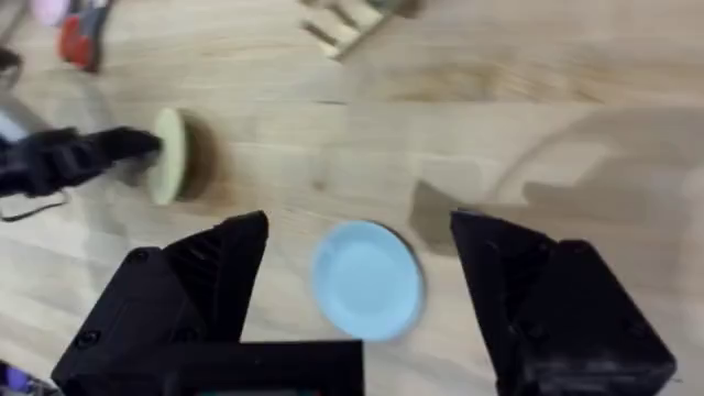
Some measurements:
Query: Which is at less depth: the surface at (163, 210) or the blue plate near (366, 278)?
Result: The blue plate near (366, 278)
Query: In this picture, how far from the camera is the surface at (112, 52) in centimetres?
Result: About 53.7 centimeters
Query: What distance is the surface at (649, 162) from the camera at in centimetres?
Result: About 29.5 centimeters
